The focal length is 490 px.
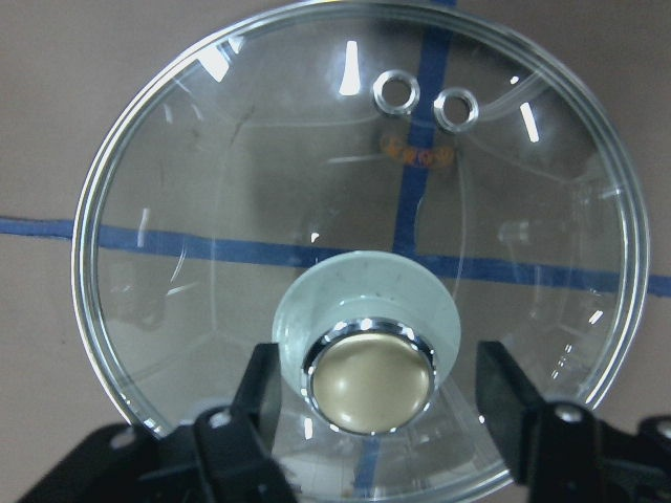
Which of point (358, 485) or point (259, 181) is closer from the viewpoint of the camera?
point (259, 181)

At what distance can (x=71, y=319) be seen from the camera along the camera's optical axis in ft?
0.714

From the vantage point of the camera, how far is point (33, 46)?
0.588ft

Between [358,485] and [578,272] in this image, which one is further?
[358,485]

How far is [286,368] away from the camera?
16.9cm

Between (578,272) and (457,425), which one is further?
(457,425)

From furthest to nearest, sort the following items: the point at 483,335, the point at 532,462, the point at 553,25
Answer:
the point at 483,335, the point at 553,25, the point at 532,462

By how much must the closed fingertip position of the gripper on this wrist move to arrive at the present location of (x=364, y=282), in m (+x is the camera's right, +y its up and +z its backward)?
(-0.005, 0.028, -0.008)

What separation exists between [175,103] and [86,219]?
6.2 cm

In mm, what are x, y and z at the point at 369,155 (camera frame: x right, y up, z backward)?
(10, 37, -195)

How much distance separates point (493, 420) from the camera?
0.432 feet

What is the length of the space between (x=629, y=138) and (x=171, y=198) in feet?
0.610

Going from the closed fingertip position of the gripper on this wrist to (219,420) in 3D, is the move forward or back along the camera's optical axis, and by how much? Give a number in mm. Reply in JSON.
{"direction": "back", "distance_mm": 54}

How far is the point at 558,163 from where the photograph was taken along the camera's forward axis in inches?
7.80

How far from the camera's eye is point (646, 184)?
0.203 meters

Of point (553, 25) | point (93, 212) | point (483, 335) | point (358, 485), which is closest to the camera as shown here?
point (553, 25)

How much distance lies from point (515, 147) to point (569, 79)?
0.103 ft

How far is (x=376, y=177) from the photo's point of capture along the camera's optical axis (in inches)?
7.81

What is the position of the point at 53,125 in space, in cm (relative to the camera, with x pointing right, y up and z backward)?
(-11.2, 4.8, -18.9)

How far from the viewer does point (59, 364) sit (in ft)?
0.741

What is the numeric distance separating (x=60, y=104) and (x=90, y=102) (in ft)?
0.039

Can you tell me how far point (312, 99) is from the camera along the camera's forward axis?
0.614 ft

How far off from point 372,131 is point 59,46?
12.0 cm

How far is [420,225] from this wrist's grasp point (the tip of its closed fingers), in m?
0.071

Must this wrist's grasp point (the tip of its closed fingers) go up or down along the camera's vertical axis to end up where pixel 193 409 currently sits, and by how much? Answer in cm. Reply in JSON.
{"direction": "down", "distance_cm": 3.8}

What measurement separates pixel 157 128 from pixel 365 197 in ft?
0.281

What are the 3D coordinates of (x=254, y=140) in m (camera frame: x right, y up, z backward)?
(-0.035, 0.043, -0.192)
